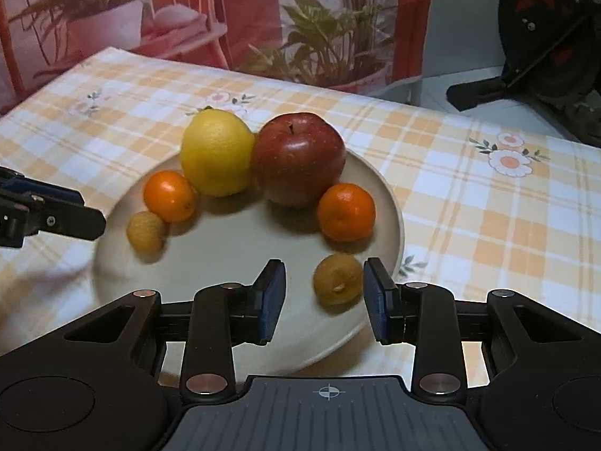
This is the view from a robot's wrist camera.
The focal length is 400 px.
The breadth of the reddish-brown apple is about 0.059 metres.
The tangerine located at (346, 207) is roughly 0.035 metres across.
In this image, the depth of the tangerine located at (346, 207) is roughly 0.231 metres.
